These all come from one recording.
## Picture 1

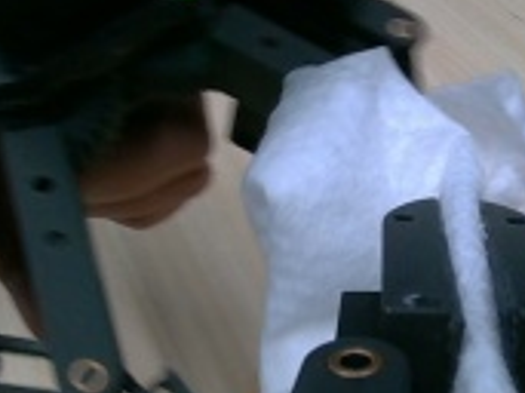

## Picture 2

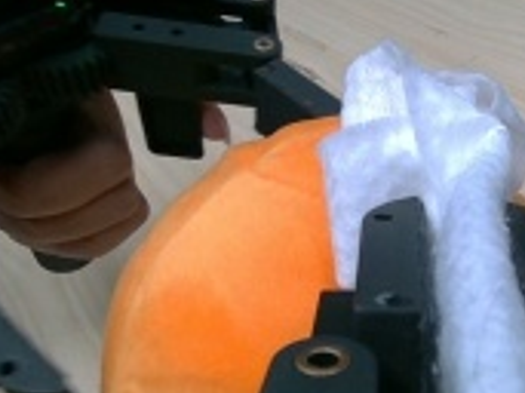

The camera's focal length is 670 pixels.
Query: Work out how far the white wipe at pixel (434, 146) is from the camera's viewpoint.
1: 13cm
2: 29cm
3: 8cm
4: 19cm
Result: 1
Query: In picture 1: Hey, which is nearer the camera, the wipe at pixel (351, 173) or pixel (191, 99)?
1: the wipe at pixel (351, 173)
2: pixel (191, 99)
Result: 1
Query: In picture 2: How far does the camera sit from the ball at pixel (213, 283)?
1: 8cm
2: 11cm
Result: 2
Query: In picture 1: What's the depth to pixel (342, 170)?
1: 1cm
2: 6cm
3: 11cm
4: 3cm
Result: 3
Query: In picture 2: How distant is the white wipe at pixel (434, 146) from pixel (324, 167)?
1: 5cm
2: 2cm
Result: 2
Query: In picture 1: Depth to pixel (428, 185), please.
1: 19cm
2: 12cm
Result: 2
